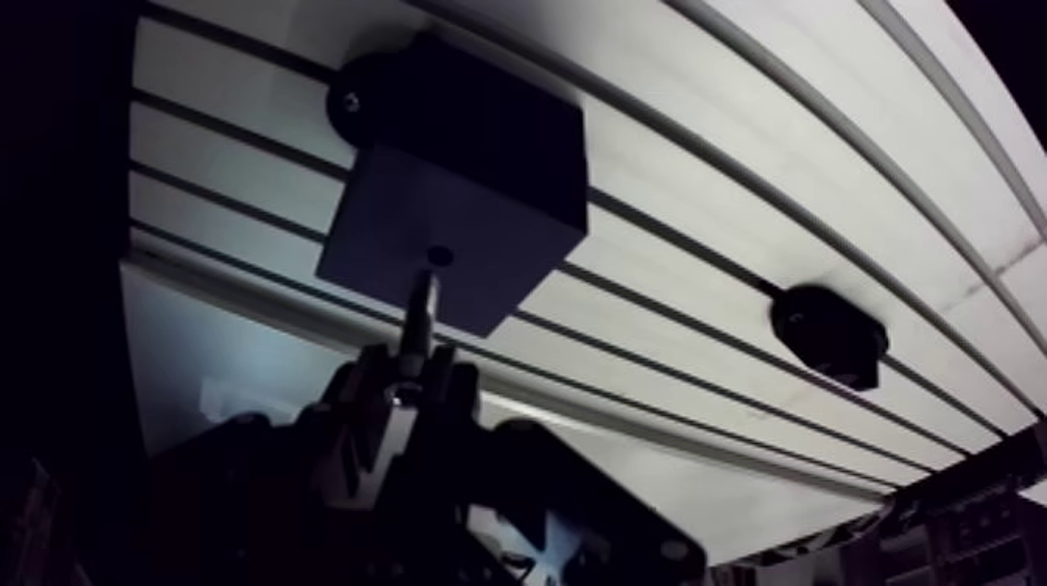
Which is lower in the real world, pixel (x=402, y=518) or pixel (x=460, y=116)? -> pixel (x=460, y=116)
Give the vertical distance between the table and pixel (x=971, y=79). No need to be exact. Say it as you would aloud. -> zero centimetres
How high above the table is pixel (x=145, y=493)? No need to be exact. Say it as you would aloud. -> eighteen centimetres
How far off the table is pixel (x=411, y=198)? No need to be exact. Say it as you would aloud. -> seven centimetres
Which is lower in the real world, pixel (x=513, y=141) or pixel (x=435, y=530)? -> pixel (x=513, y=141)
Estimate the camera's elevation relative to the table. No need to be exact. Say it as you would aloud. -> twenty-one centimetres
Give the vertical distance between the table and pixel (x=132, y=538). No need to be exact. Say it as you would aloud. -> nineteen centimetres
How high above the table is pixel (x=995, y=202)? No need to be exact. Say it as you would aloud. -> zero centimetres
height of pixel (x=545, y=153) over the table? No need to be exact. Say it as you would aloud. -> four centimetres
